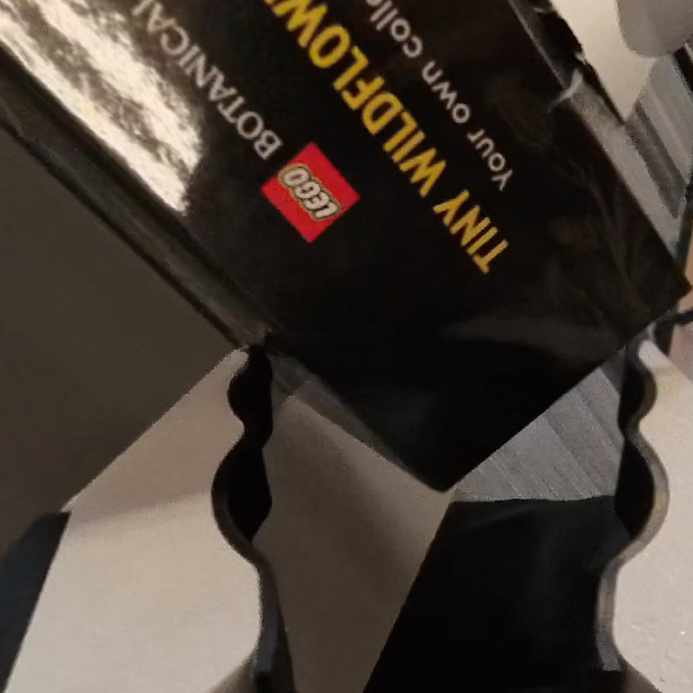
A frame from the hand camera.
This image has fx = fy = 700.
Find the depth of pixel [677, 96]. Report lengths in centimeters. 380.6 cm
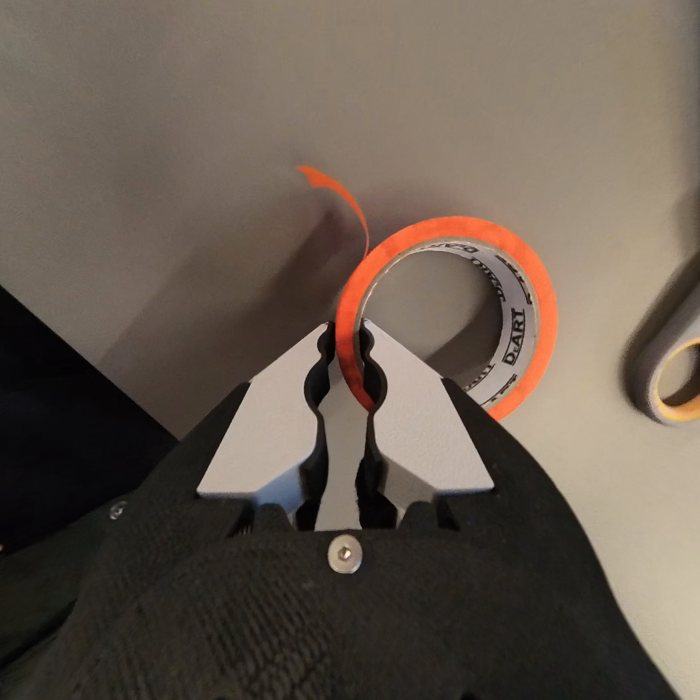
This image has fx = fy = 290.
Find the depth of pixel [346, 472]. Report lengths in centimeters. 18.7 cm
